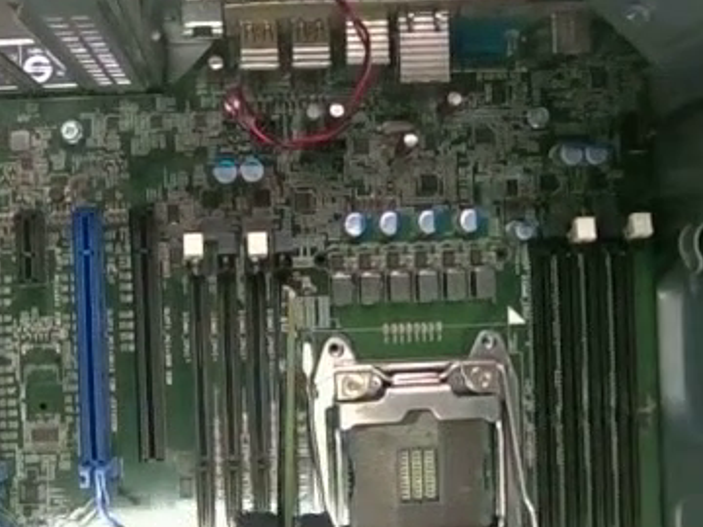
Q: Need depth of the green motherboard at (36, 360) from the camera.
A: around 26.6 cm
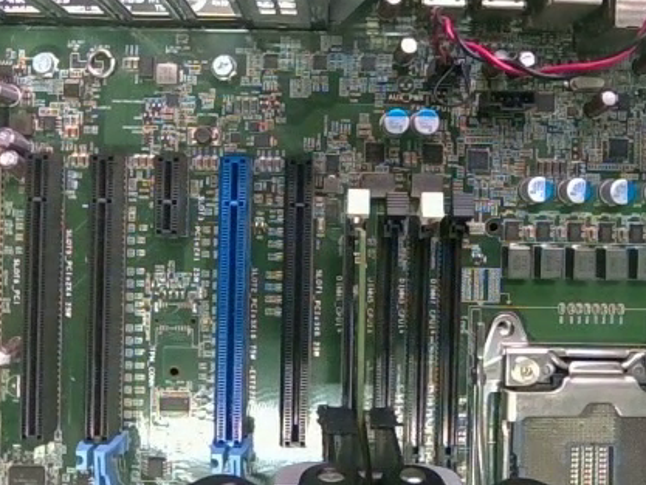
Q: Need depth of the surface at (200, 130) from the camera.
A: around 19.6 cm
